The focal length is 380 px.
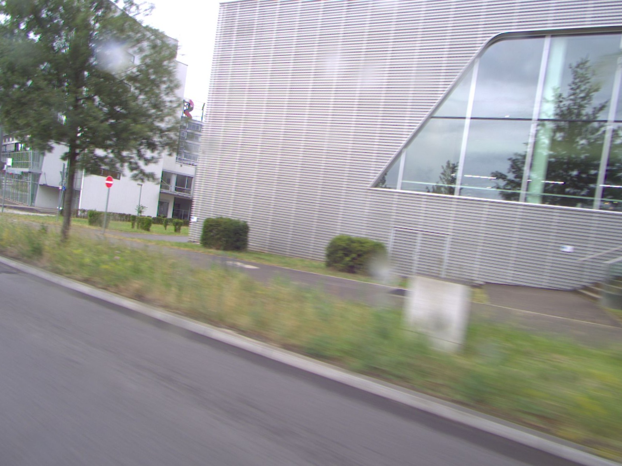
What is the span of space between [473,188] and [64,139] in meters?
14.6

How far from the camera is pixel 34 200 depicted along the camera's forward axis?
1873 inches

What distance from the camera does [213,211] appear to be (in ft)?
69.7

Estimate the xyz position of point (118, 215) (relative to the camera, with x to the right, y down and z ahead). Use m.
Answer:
(-19.88, -1.71, 39.95)

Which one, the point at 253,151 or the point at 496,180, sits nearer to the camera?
the point at 253,151

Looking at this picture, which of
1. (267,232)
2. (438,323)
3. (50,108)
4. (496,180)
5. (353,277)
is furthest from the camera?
(496,180)

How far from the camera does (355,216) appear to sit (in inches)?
706

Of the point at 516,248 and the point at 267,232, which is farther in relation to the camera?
the point at 267,232

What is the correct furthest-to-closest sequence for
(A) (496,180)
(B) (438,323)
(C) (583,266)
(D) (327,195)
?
(A) (496,180) > (D) (327,195) > (C) (583,266) > (B) (438,323)

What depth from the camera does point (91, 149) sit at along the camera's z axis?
936 centimetres

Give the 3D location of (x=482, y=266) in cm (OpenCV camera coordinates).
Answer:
(704, 131, 1559)

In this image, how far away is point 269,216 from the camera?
1978 cm

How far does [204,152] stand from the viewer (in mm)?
21615

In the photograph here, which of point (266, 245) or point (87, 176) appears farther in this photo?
point (266, 245)

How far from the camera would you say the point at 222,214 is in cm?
2103

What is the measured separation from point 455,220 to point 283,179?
27.8 feet

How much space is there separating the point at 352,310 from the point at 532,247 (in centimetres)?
1169

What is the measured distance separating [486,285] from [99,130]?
13680mm

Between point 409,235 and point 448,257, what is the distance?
6.06 feet

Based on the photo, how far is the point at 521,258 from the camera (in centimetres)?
1506

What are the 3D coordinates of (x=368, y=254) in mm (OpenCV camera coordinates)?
(2025, 719, 13498)

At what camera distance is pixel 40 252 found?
970 centimetres

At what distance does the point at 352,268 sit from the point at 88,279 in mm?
8399
